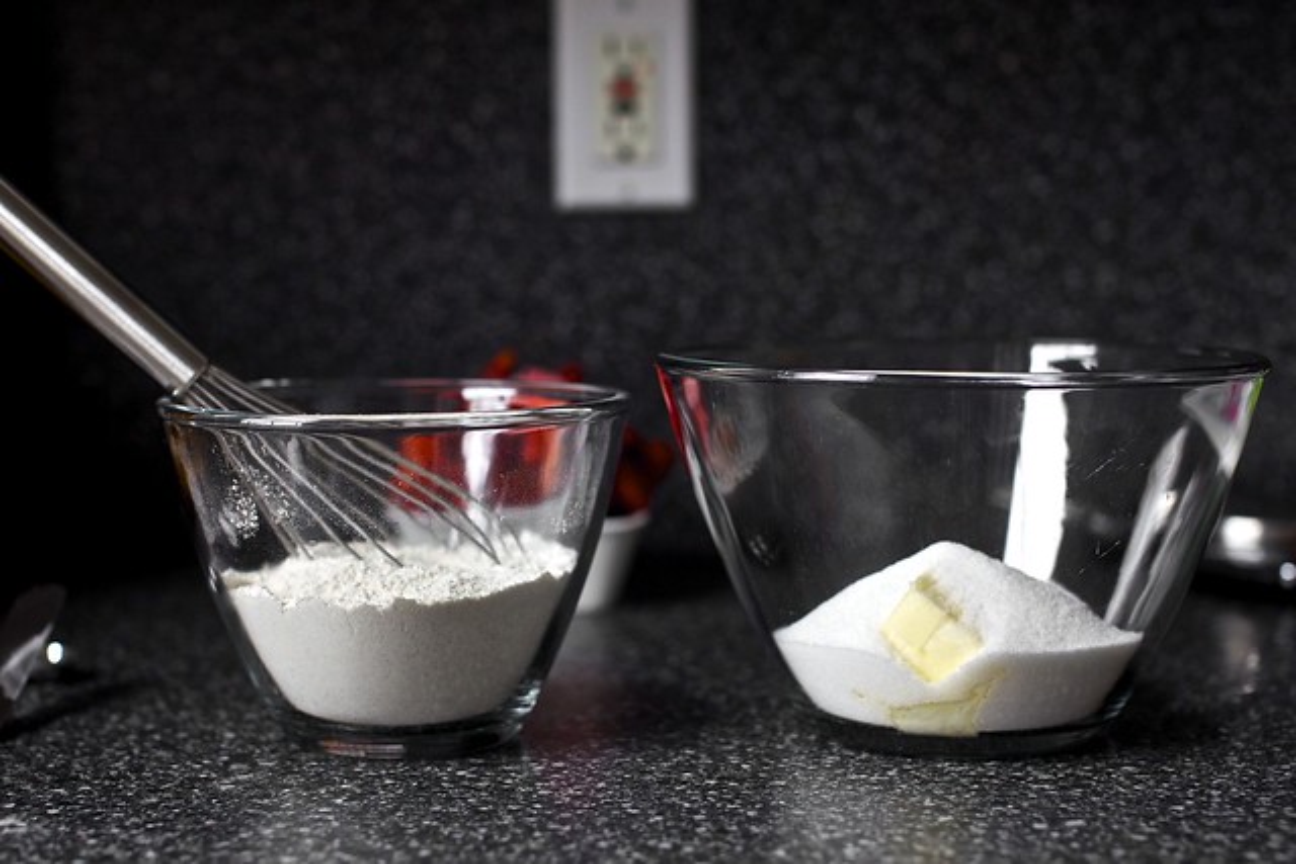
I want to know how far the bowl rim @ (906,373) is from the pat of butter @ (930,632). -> 9.4 cm.
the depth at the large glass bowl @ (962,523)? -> 94.5 cm.
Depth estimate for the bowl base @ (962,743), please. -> 95.4 cm.
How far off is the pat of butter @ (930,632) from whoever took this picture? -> 93.3 cm.
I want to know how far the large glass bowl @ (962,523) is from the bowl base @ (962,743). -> 8.2 cm.
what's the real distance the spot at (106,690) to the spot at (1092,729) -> 40.4 cm.
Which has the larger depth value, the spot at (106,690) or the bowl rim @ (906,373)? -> The spot at (106,690).
